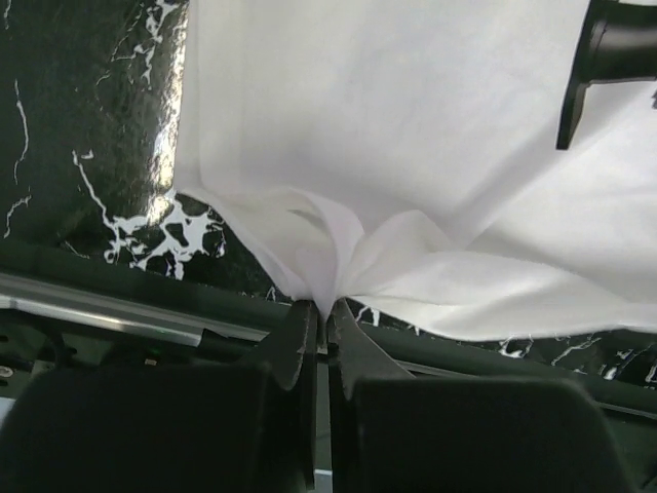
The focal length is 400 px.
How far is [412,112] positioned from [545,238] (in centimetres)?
12.9

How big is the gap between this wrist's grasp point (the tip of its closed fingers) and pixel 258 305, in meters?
0.133

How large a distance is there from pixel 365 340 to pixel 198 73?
16.9 centimetres

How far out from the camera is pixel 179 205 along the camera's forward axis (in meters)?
0.232

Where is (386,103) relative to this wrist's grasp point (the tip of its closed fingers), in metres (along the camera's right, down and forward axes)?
(0.032, -0.098, 0.065)

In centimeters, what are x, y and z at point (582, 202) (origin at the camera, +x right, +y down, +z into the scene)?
(15.9, -3.0, 24.9)

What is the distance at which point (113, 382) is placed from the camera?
33 millimetres

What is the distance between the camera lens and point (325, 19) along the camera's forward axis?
0.192 meters

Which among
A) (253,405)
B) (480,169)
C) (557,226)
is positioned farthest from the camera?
(557,226)

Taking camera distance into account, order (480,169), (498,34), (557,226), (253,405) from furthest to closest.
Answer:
1. (557,226)
2. (480,169)
3. (498,34)
4. (253,405)

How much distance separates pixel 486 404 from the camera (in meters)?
0.032

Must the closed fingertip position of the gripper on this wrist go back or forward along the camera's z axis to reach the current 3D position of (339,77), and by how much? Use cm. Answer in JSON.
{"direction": "forward", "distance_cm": 5.6}

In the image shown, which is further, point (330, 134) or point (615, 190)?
point (615, 190)

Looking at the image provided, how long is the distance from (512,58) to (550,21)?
2.4 centimetres

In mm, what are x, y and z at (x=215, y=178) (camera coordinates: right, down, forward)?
(-64, -40, 223)

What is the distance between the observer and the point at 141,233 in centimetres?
23.7

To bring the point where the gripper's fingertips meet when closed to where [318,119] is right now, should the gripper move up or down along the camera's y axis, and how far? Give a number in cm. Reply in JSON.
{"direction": "up", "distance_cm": 8.9}

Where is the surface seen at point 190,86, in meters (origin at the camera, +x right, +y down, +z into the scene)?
(-0.071, -0.083, 0.202)

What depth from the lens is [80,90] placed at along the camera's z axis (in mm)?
198

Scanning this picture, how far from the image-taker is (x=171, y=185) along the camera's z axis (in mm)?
225

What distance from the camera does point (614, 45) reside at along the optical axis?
0.210 m

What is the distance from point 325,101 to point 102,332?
20.7 cm

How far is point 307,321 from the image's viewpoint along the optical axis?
0.360 feet

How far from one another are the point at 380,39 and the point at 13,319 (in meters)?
0.275

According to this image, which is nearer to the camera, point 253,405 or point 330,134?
point 253,405

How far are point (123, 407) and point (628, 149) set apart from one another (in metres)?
0.288

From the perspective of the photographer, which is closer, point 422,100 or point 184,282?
point 422,100
